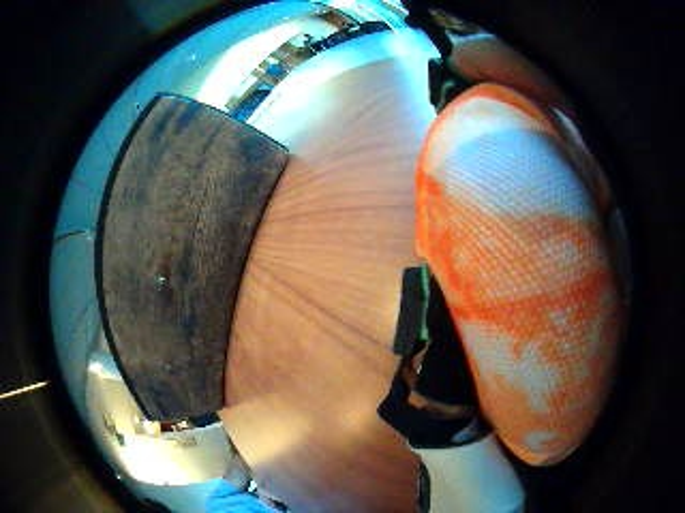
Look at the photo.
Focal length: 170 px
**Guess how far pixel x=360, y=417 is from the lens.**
about 6.1 centimetres

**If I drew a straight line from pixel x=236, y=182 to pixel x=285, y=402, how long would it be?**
about 16.1 centimetres

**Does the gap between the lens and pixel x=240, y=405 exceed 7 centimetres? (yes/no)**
yes

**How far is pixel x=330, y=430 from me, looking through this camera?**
about 7.0 centimetres

